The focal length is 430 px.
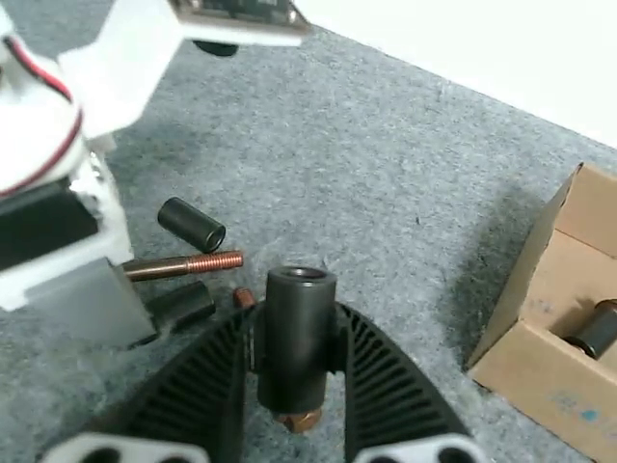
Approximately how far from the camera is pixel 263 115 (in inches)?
12.95

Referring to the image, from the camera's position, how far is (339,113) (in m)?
0.349

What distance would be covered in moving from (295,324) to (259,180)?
180 millimetres

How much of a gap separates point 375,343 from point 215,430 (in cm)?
4.4

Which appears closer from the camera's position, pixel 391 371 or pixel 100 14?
pixel 391 371

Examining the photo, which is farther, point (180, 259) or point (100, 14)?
point (100, 14)

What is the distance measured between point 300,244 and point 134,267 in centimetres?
8.7

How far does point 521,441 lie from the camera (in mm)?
195

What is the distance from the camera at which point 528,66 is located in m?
0.384

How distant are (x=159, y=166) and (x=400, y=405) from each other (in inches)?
9.10

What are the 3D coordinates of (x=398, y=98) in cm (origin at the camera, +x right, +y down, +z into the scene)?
(6.8, -11.6, 38.0)

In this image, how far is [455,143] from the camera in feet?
1.143

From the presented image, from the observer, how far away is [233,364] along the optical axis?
0.098m

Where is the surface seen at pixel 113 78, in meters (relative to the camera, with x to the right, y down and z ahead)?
(-0.056, -0.042, 0.119)

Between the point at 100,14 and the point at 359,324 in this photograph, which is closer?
the point at 359,324

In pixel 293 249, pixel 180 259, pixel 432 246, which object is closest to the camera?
pixel 180 259

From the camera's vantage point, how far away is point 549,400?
188mm

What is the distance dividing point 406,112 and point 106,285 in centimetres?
29.6

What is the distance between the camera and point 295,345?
0.113 metres

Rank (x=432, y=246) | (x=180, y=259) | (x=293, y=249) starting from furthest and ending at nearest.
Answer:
(x=432, y=246), (x=293, y=249), (x=180, y=259)

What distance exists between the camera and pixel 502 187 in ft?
1.049

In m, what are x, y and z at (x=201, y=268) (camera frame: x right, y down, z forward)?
(-0.060, 0.019, 0.220)

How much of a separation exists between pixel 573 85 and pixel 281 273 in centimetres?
37.1
